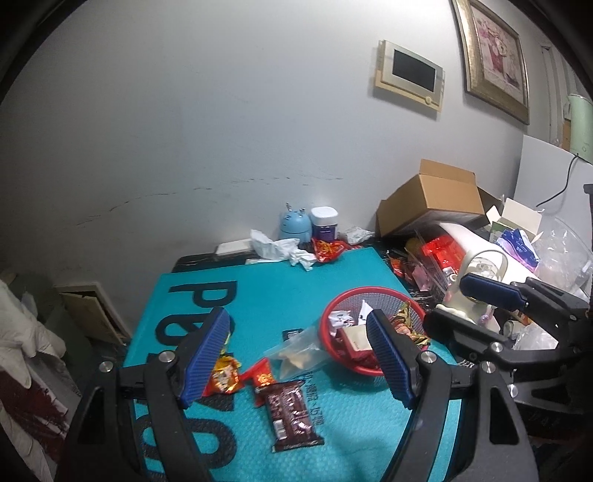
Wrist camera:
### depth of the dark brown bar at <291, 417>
Approximately 230 millimetres.

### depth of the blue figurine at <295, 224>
Approximately 571 millimetres.

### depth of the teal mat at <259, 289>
Approximately 491 millimetres.

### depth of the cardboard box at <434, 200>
Approximately 428 millimetres.

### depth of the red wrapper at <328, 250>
Approximately 557 millimetres.

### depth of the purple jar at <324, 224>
Approximately 588 millimetres.

